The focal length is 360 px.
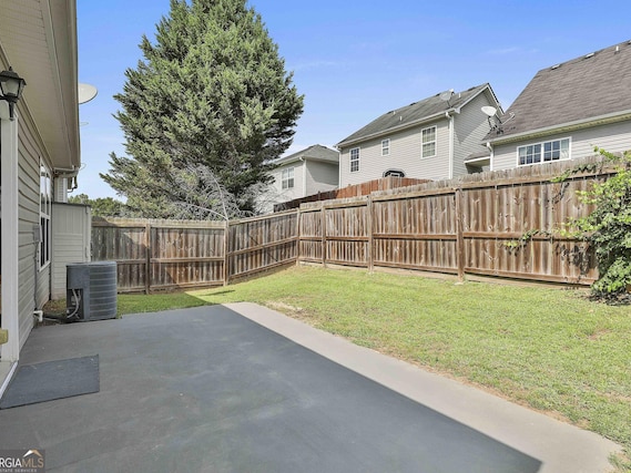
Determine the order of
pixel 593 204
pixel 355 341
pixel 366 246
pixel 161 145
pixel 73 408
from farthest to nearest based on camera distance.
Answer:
pixel 161 145
pixel 366 246
pixel 593 204
pixel 355 341
pixel 73 408

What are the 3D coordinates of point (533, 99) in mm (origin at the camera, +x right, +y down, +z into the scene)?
(8041, -5056, 13095)

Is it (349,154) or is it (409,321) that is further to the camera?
(349,154)

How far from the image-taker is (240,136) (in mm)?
15692

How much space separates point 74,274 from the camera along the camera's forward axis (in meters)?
5.65

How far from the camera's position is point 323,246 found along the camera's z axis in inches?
424

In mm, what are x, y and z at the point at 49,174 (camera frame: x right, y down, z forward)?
(-5591, -1307, 7896)

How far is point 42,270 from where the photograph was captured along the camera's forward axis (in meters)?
6.61

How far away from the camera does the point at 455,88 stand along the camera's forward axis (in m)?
16.8

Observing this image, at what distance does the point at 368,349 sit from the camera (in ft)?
13.5

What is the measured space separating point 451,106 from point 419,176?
3.07m

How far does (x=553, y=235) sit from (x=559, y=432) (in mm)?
4328

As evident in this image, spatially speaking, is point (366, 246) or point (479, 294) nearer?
point (479, 294)

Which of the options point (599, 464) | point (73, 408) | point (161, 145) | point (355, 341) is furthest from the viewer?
point (161, 145)

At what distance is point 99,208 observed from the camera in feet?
102

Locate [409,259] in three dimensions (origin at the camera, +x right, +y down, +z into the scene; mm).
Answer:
(2172, 535, 8289)

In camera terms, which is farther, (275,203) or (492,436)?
(275,203)

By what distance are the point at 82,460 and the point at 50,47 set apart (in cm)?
327

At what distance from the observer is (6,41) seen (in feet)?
10.5

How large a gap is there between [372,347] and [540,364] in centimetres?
168

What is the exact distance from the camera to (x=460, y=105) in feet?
47.3

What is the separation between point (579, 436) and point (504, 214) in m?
4.88

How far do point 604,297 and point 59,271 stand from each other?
9994 millimetres
